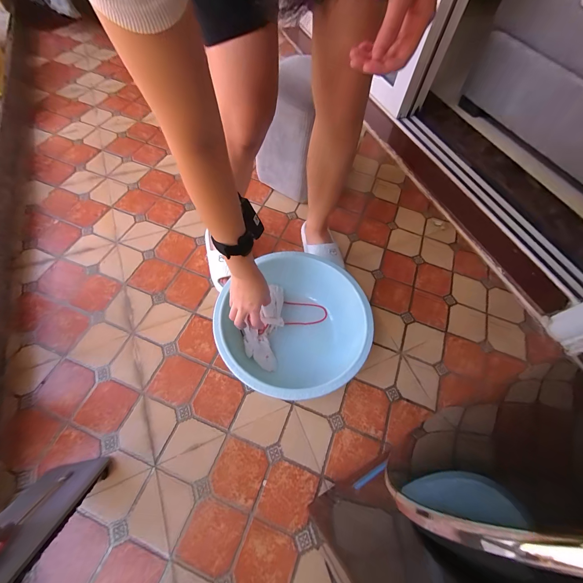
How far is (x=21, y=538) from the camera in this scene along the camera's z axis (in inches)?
14.78

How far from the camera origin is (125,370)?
629 millimetres

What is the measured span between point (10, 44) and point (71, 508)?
1780 mm

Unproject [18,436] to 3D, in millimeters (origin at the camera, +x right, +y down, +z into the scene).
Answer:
(-551, 293, 553)

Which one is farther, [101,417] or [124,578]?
[101,417]

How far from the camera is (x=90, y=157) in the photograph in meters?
0.967

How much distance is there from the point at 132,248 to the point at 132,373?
14.22 inches

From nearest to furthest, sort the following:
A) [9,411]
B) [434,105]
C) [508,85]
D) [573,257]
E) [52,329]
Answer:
[9,411] < [52,329] < [573,257] < [508,85] < [434,105]

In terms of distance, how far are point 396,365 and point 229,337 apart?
40.1 cm

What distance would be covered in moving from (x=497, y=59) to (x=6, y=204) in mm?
1739

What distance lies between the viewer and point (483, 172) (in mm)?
1038

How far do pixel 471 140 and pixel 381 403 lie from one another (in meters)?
1.078

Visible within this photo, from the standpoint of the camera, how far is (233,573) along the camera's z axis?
1.554 feet

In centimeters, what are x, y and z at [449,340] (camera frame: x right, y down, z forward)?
(39.8, 12.3, 69.0)

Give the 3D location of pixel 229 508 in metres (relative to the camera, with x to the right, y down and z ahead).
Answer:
(-0.118, 0.412, 0.520)

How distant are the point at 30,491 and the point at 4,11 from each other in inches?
82.91

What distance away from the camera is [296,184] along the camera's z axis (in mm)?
851

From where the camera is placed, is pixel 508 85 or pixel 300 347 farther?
pixel 508 85

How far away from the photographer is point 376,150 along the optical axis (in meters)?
1.068

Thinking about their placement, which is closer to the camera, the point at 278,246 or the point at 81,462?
the point at 81,462

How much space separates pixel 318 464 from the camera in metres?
0.557

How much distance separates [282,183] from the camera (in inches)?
34.61

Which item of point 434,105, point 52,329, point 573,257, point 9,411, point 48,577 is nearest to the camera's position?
point 48,577
